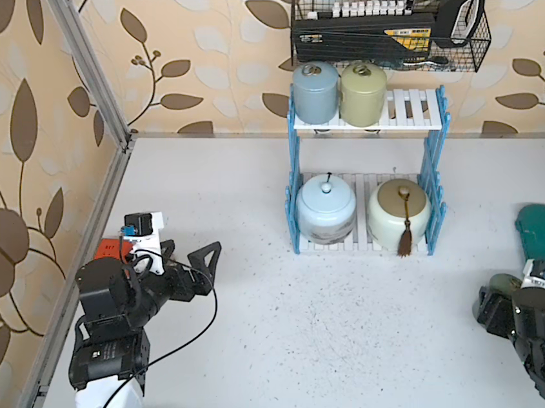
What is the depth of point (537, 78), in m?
1.127
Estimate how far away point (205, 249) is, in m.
0.728
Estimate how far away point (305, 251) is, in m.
1.007
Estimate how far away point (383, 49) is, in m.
0.867
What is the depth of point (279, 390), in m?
0.843
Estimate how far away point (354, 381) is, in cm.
85.0
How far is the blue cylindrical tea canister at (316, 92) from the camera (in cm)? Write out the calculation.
Opposite edges: (316, 60), (316, 125)
Physical size ≈ 11.9 cm
Apparent size = 125 - 60 = 65 px
Focal length ≈ 470 px
Depth = focal length × physical size / apparent size = 470 × 11.9 / 65 = 86.0 cm
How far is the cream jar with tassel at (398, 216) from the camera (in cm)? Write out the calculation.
Opposite edges: (398, 177), (398, 256)
Physical size ≈ 16.1 cm
Apparent size = 256 - 177 = 79 px
Depth = focal length × physical size / apparent size = 470 × 16.1 / 79 = 95.8 cm
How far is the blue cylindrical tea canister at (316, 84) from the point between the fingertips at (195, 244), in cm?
33.9
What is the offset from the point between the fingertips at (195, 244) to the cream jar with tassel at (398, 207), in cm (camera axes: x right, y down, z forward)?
36.3, -5.4, 14.5
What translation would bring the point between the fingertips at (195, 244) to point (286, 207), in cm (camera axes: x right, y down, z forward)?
14.5, -5.7, 10.6
